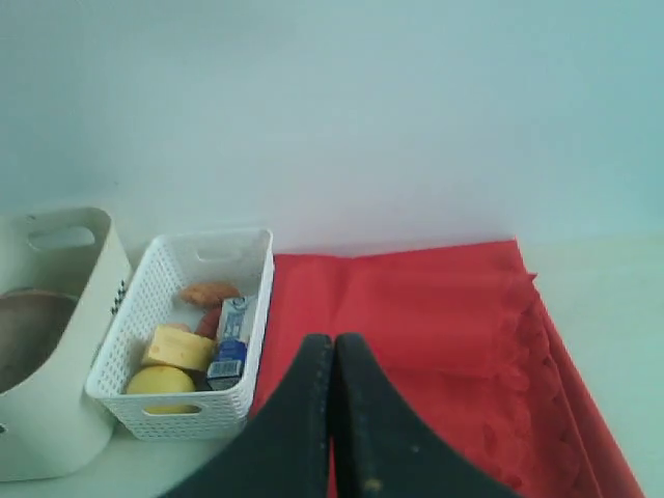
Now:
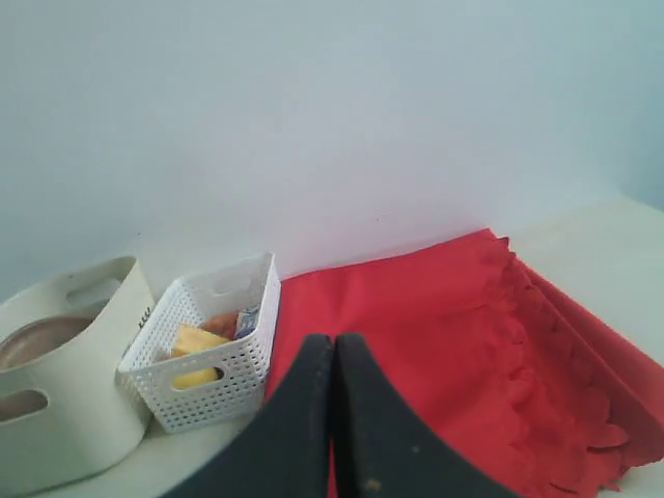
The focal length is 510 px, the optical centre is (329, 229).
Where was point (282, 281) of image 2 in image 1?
[276, 257]
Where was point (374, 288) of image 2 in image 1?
[376, 299]
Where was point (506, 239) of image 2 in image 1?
[534, 275]
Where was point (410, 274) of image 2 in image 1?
[419, 290]
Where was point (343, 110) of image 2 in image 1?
[386, 94]
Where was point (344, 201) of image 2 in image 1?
[363, 190]
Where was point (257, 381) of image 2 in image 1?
[238, 418]
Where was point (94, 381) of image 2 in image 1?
[58, 405]
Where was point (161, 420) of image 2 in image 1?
[130, 429]
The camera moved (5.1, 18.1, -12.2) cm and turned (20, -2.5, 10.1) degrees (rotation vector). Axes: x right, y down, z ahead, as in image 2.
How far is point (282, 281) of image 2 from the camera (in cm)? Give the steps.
Match in image 1: (276, 257)
Lens distortion: small
Corrected for the turn = (276, 257) rotated by (-20, 2.5, -10.1) degrees = (318, 454)
Parallax in y = 454 - 281 = 173 px
Pixels from centre = 454 - 229 = 225 px
Depth = (focal length * move down - pixels from centre * move ahead) / parallax = (510 * 18.1 - 225 * (-12.2)) / 173 = (9231 - (-2745)) / 173 = 11976 / 173 = 69.2 cm
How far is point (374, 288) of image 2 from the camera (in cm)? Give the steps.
Match in image 1: (376, 299)
Lens distortion: small
Corrected for the turn = (376, 299) rotated by (-20, 2.5, -10.1) degrees = (436, 485)
Parallax in y = 485 - 288 = 197 px
Pixels from centre = 485 - 229 = 256 px
Depth = (focal length * move down - pixels from centre * move ahead) / parallax = (510 * 18.1 - 256 * (-12.2)) / 197 = (9231 - (-3123.2)) / 197 = 12354.2 / 197 = 62.7 cm
